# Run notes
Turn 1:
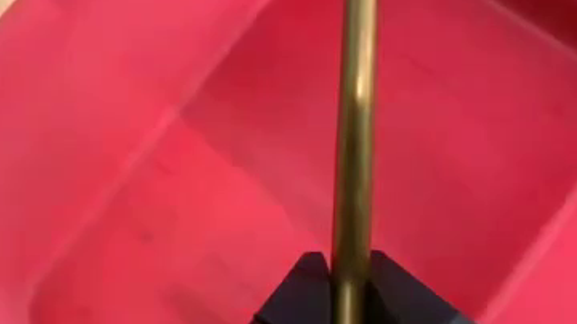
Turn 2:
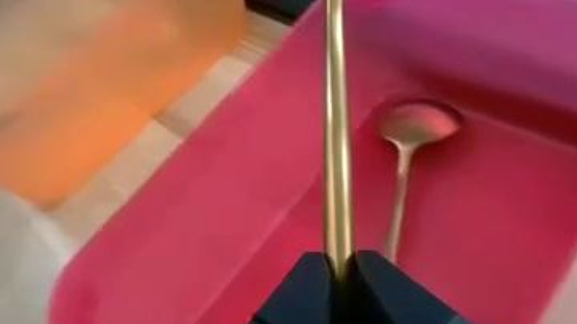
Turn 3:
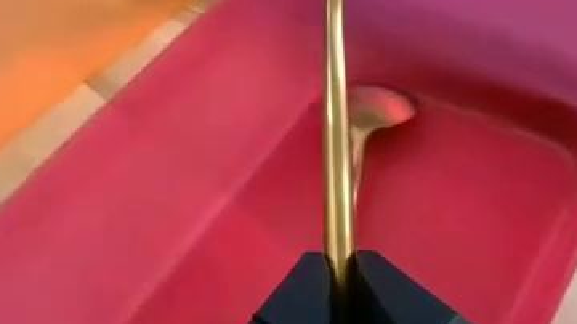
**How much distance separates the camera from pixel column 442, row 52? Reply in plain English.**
Pixel column 442, row 52 is at a depth of 201mm.

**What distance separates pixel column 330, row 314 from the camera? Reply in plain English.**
In this image, the depth of pixel column 330, row 314 is roughly 79mm.

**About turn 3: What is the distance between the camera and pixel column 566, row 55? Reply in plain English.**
Pixel column 566, row 55 sits 165mm from the camera.

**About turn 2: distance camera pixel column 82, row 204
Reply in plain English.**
The depth at pixel column 82, row 204 is 281mm.

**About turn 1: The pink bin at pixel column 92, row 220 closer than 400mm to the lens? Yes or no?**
yes

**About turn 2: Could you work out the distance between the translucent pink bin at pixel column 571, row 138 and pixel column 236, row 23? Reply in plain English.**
The estimated distance from pixel column 236, row 23 to the translucent pink bin at pixel column 571, row 138 is 193mm.

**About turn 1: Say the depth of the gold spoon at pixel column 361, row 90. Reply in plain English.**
From the lens, the gold spoon at pixel column 361, row 90 is about 92mm away.

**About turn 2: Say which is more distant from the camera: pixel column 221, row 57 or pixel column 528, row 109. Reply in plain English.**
Of pixel column 221, row 57 and pixel column 528, row 109, the one farther from the camera is pixel column 221, row 57.

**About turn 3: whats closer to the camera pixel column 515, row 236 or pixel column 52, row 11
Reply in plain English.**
Between pixel column 515, row 236 and pixel column 52, row 11, the one more in the foreground is pixel column 515, row 236.

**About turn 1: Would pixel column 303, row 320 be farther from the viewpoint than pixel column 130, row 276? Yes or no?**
no

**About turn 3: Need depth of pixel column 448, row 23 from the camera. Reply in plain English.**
The camera is separated from pixel column 448, row 23 by 189mm.

